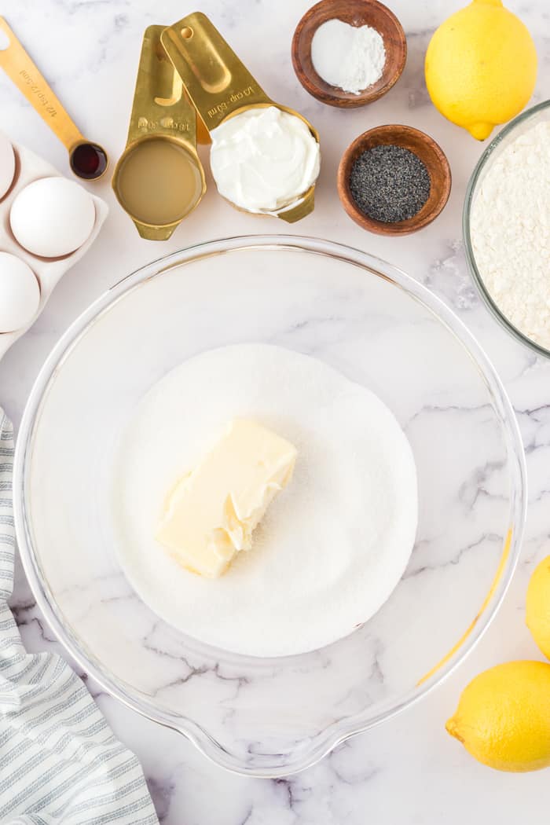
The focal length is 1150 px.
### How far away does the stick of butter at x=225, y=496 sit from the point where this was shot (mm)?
about 580 mm

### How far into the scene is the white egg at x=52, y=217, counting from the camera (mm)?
about 592 mm

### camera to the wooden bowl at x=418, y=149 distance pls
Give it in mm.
about 601 mm

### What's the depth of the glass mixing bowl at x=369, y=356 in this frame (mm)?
about 622 mm

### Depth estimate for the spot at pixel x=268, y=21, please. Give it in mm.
about 624 mm

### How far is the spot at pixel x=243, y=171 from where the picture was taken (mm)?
about 593 mm

